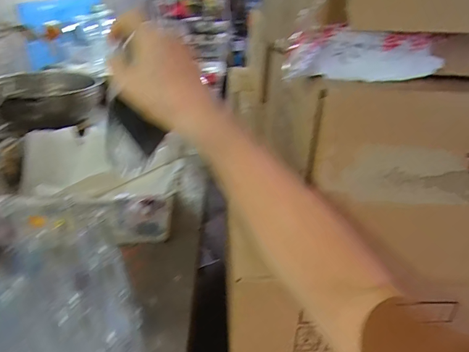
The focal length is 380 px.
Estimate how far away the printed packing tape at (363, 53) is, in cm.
35.4
